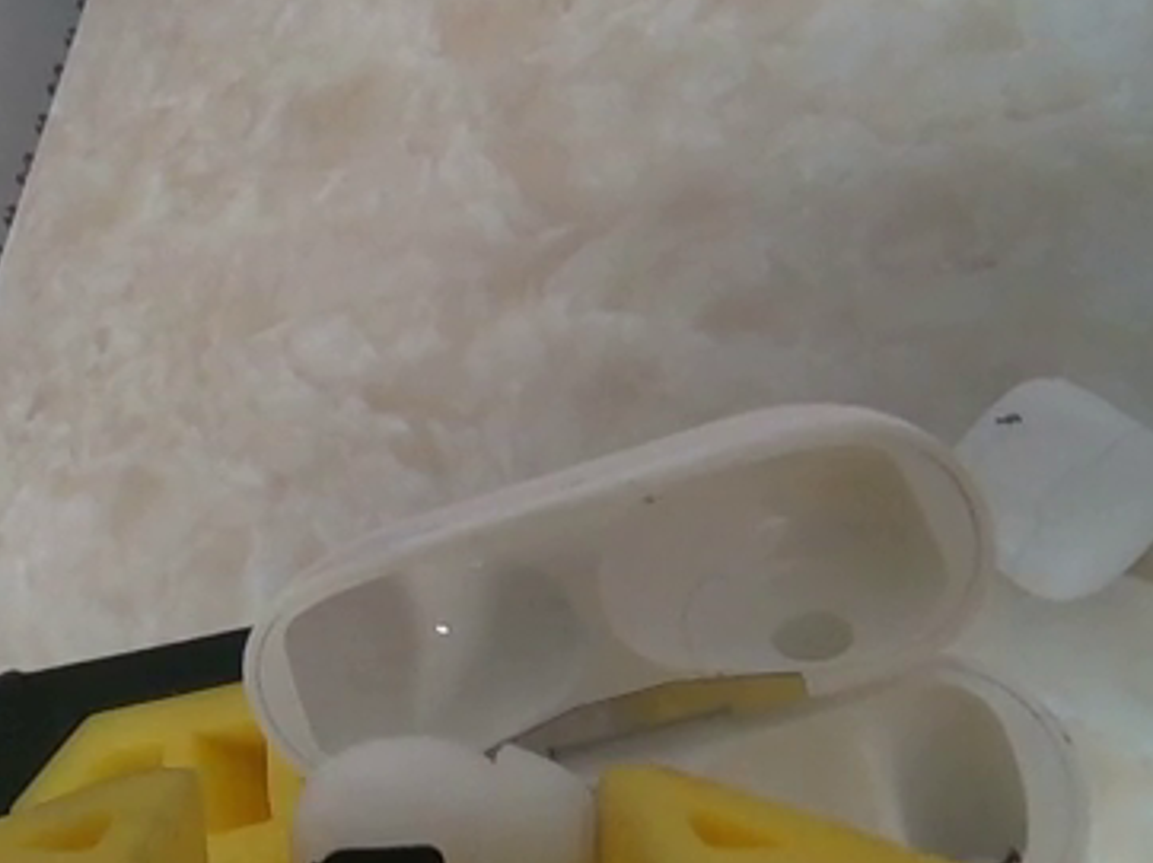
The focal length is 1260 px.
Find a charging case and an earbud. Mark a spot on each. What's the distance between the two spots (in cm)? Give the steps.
Charging case: pixel (801, 552), depth ≈ 9.3 cm
Earbud: pixel (428, 845), depth ≈ 8.6 cm
Difference across the image ≈ 3.4 cm
Depth difference = 9.3 − 8.6 = 0.7 cm
Straight-line distance = √(difference across the image² + depth difference²) = √(3.4² + 0.7²) = 3.5 cm
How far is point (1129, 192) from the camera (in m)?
0.313
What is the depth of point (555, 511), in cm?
9.6
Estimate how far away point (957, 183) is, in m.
0.343
